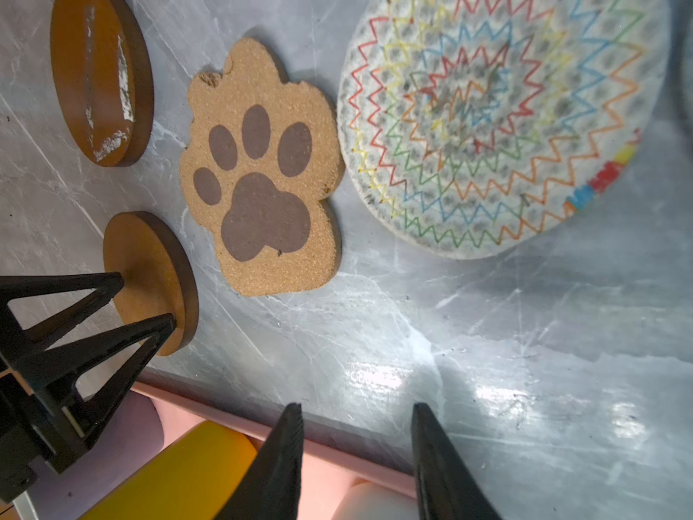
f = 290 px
Operator question: how far should I jog the arm left/right and up/down to center on the white woven round?

4.7 cm to the right, 8.2 cm up

How far ahead, along the approach direction, is the white woven round from the gripper fingers?

About 4.7 cm

